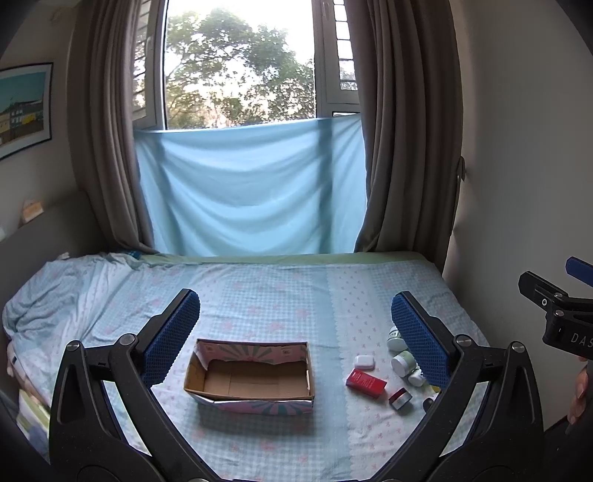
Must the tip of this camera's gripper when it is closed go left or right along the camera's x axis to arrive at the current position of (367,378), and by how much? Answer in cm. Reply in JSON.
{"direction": "right", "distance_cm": 18.6}

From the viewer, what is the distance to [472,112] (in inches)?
27.13

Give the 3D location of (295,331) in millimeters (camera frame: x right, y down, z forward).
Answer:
(-4, 340, 690)

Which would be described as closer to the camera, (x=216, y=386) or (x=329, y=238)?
(x=216, y=386)

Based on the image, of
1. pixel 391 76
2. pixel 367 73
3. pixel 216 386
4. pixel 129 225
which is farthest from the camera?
pixel 129 225

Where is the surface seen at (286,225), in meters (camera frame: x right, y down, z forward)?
(-0.056, -0.009, 1.257)

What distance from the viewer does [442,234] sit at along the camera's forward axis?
0.972 metres

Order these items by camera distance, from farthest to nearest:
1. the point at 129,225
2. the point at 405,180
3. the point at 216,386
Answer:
the point at 129,225 > the point at 405,180 > the point at 216,386

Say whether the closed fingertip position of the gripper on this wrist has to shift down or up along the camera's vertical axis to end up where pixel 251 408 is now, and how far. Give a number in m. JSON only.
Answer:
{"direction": "down", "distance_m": 0.401}

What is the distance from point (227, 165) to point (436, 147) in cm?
102.6

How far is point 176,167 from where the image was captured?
1.118 meters

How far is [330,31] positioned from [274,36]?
28.7 centimetres

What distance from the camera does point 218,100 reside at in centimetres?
101.9

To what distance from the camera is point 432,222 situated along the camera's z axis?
101.5 centimetres

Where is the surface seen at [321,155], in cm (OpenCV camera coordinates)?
(12.6, -35.4, 109.6)

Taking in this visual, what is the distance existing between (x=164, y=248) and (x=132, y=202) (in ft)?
1.408

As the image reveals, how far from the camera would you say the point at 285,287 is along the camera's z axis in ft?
2.900

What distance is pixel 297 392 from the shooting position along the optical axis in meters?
0.492

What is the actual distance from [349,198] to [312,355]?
2.704ft

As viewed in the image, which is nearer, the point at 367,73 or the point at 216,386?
the point at 216,386

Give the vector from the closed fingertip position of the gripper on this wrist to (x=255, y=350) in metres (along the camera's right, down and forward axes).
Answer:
(-0.111, 0.306, 0.425)

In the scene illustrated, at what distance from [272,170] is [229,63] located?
64.6cm

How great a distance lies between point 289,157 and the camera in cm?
110.3

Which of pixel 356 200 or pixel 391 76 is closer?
pixel 391 76

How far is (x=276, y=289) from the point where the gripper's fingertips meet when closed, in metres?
0.776

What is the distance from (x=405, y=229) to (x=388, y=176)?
11.91 inches

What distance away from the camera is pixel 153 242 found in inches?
50.00
